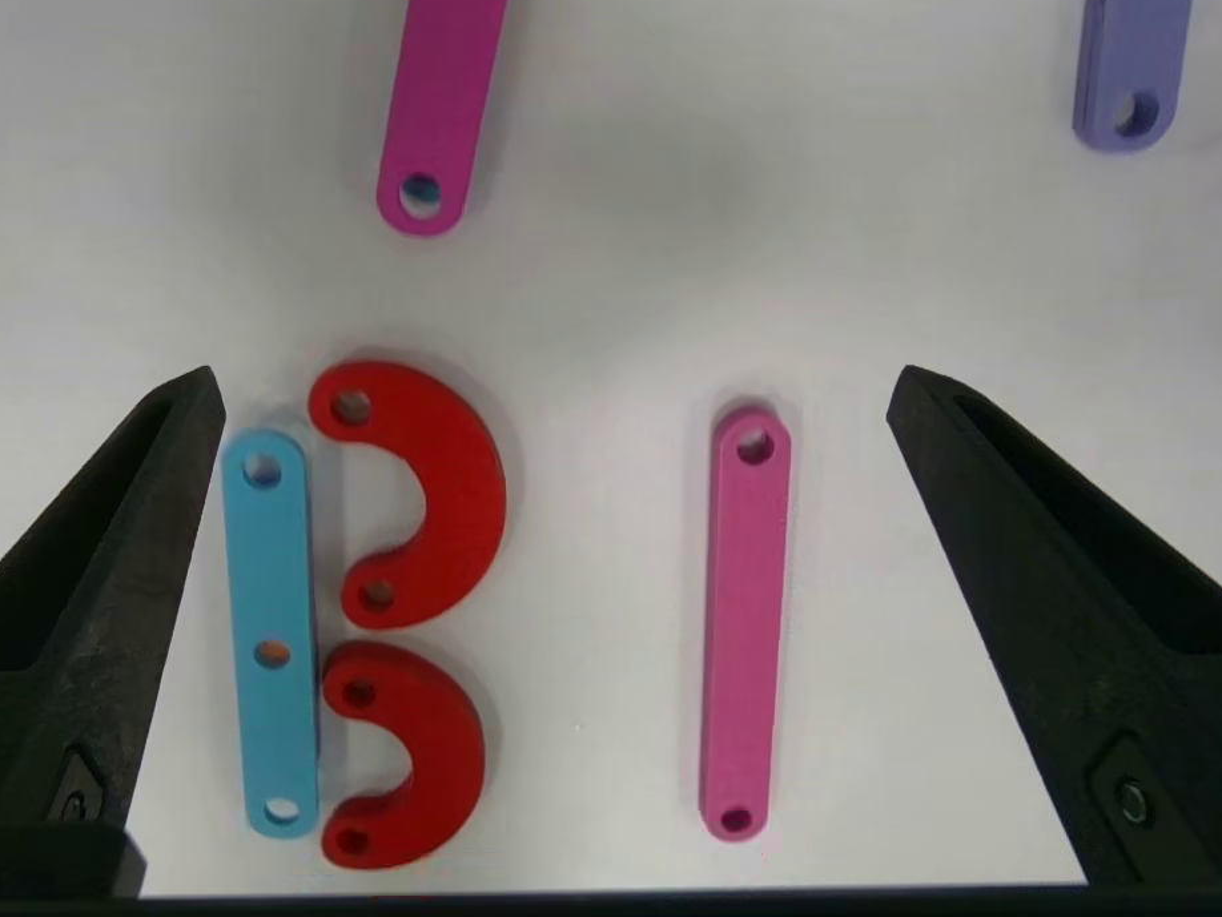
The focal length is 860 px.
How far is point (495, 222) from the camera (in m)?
0.20
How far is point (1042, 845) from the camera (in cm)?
25.4
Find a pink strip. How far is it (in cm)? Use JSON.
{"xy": [750, 624], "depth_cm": 22.3}
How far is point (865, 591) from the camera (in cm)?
22.8
